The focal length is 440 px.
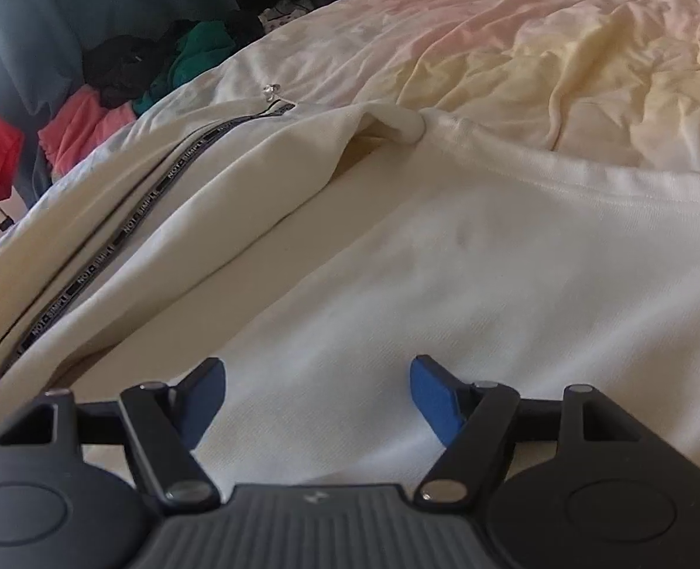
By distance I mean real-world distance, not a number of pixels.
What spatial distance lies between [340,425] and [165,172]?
0.237 metres

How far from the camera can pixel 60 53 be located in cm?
103.4

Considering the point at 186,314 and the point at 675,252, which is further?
the point at 186,314

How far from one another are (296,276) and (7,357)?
220 mm

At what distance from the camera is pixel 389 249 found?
222 mm

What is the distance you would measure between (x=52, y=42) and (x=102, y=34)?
7.05 inches

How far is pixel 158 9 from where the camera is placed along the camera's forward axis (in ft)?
3.812

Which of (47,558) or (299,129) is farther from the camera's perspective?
(299,129)

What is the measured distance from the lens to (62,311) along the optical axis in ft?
0.861

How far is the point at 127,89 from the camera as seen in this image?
99.6 cm

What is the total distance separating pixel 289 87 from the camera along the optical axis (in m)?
0.416

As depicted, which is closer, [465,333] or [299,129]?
[465,333]

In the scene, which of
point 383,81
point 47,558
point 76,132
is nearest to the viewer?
point 47,558

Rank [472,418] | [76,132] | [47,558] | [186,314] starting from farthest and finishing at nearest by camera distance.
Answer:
[76,132] > [186,314] > [472,418] > [47,558]

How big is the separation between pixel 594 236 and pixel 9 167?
1320 mm

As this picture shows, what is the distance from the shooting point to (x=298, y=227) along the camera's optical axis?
0.869ft

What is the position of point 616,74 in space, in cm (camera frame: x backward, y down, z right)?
(-27.1, -16.4, 21.8)

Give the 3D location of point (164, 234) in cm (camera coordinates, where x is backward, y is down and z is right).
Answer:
(-23.7, -2.9, -10.8)

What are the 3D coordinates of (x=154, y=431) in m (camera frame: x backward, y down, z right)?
(-0.072, 0.028, -0.036)

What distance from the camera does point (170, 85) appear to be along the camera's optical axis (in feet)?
3.179

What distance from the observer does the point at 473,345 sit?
0.558 ft

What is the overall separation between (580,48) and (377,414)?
33.8cm

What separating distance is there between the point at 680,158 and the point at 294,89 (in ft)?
1.169
